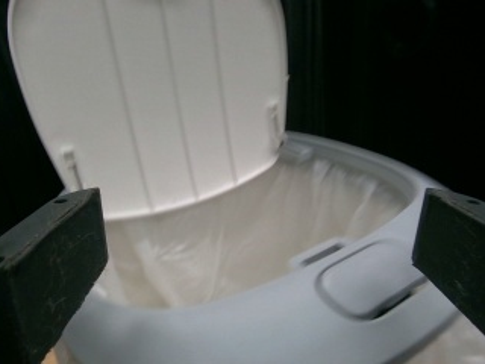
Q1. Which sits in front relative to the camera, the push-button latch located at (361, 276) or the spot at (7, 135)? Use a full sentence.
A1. Comparing how far the push-button latch located at (361, 276) and the spot at (7, 135) are from the camera, the nearer is the push-button latch located at (361, 276).

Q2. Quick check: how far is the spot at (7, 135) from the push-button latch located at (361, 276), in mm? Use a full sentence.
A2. The 3D distance between the spot at (7, 135) and the push-button latch located at (361, 276) comes to 2056 millimeters.

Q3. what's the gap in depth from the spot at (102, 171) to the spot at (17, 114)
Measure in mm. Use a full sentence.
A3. The front-to-back separation from the spot at (102, 171) back to the spot at (17, 114) is 1484 millimeters.

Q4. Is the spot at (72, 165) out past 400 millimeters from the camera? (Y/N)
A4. N

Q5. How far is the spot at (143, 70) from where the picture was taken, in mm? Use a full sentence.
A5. Along the camera's viewing axis, the spot at (143, 70) is 194 millimeters out.

